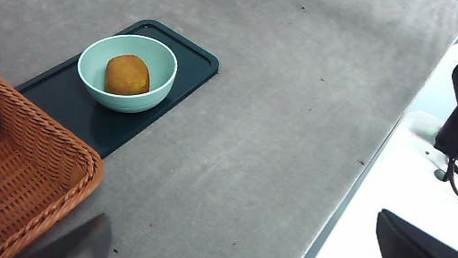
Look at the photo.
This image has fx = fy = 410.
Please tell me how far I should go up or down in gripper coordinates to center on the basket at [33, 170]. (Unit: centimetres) Shift 13 centimetres down.
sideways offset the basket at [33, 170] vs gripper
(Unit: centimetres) Something like 24 centimetres left.
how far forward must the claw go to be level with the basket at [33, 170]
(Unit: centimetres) About 30 centimetres.
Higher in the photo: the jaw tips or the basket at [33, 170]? In the photo, the basket at [33, 170] appears higher than the jaw tips.
